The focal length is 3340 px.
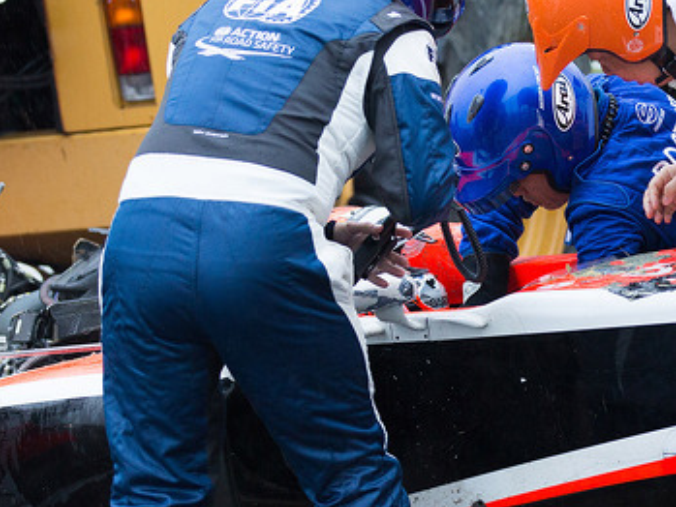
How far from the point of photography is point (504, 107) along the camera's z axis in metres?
8.82

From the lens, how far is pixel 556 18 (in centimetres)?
756

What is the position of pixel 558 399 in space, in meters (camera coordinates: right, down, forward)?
(0.48, 0.32, 7.21)

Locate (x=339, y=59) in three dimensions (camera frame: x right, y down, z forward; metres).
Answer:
(0.00, -0.41, 7.12)

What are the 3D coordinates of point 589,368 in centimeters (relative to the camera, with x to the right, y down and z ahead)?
(54, 25, 711)

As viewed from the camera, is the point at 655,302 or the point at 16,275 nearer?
the point at 655,302

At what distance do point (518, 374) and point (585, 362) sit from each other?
8.1 inches

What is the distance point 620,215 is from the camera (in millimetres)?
8777

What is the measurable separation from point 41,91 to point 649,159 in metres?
2.36

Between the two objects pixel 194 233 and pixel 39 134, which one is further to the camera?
pixel 39 134

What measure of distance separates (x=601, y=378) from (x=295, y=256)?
764 millimetres

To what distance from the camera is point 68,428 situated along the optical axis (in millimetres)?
7592

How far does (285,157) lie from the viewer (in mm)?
6896

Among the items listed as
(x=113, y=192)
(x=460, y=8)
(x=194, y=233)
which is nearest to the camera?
(x=194, y=233)

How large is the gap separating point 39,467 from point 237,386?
1.89 ft

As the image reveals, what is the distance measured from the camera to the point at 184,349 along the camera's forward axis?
22.8 ft

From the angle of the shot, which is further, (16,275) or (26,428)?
(16,275)

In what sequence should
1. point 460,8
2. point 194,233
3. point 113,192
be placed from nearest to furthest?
1. point 194,233
2. point 460,8
3. point 113,192

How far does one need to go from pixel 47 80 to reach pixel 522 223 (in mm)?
1608

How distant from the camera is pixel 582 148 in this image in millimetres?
8998

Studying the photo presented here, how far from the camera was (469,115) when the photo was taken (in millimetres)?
8913

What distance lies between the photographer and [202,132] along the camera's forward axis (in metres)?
6.98

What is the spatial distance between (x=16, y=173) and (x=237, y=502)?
2967 millimetres
